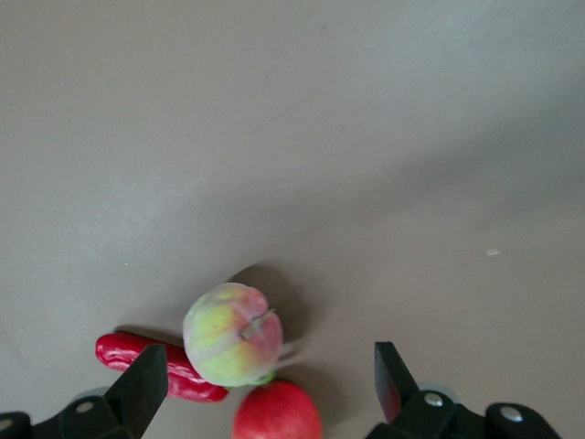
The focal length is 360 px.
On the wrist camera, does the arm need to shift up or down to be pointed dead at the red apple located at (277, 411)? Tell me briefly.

Down from the camera's view.

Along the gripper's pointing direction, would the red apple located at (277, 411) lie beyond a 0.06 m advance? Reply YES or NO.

YES

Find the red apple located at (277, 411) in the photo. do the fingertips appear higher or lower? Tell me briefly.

The fingertips are higher in the photo.

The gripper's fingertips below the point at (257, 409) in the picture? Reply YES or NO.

NO.

